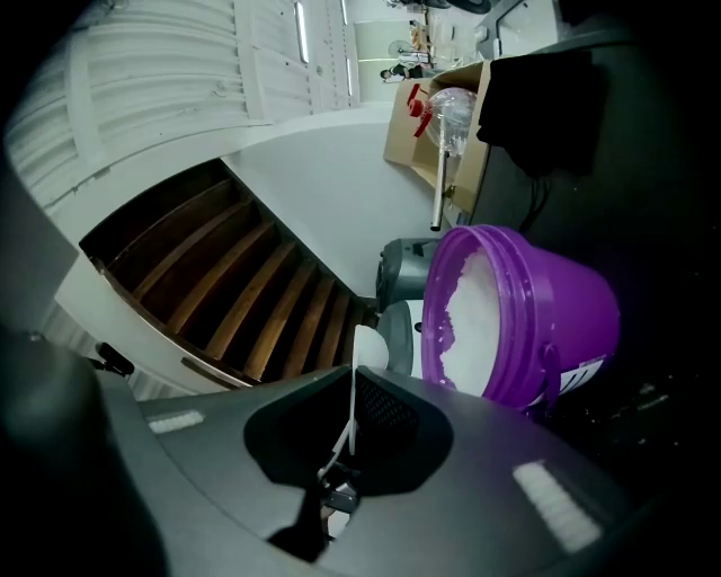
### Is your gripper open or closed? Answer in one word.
Closed

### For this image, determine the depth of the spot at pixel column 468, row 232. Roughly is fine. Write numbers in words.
Thirteen centimetres

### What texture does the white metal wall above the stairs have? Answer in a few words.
Ribbed, corrugated panels

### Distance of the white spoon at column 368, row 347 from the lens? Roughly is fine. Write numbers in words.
Twelve centimetres

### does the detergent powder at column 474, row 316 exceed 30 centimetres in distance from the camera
No

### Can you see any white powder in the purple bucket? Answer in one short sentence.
Yes, there is white powder in the purple bucket.

